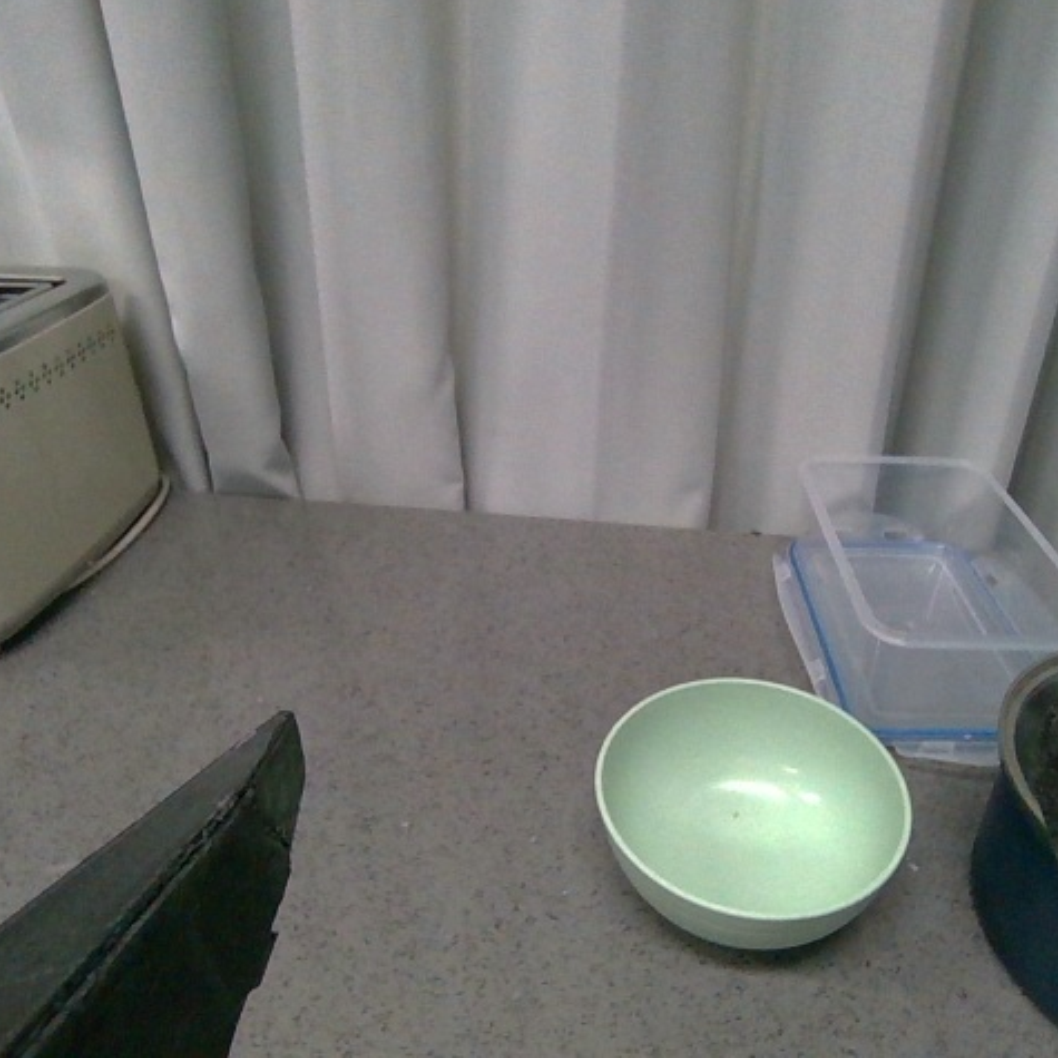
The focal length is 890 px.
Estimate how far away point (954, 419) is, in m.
0.63
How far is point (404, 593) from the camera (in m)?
0.61
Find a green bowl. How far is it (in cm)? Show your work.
Position in the image: (753, 811)
Opposite edges: (642, 701), (857, 916)
Size in pixels = √((857 − 642)² + (916 − 701)²) = 304 px
Physical size ≈ 13.3 cm
Depth = focal length × physical size ÷ size in pixels = 890 × 13.3 ÷ 304 = 38.9 cm
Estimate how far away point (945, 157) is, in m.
0.56
